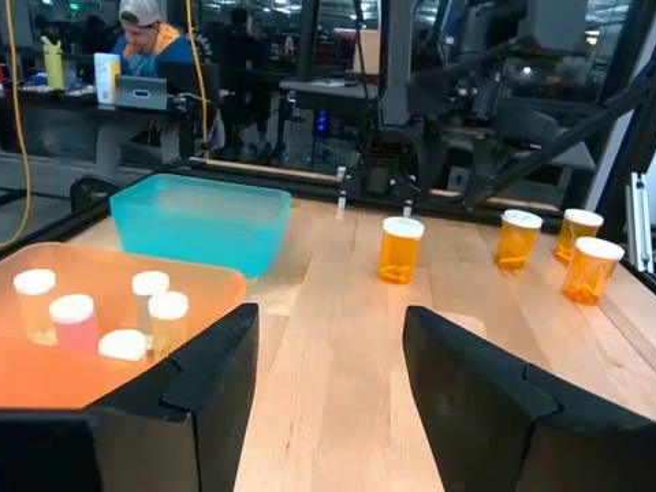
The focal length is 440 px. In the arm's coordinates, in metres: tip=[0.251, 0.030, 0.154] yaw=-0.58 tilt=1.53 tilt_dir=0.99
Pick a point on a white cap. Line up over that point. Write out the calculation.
White cap: at (36, 280)
Going straight down, the gripper lands: below the image
Offset right in the image ≈ -0.188 m
Offset up in the image ≈ 0.194 m
Image right, in the arm's axes = (cos(yaw), sin(yaw)) = (cos(-0.58), sin(-0.58)) = (0.836, -0.548)
Image up, in the arm's axes = (-sin(yaw), cos(yaw)) = (0.548, 0.836)
Move = offset right · image right + offset up · image up = -0.188 · (0.836, -0.548) + 0.194 · (0.548, 0.836) = (-0.051, 0.265) m
Target = tip + move = (0.251, 0.030) + (-0.051, 0.265) = (0.200, 0.295) m
Distance to move = √((-0.051)² + 0.265²) = 0.270 m
Lined up already (within 0.02 m)? 0.270 ≥ 0.02, so no
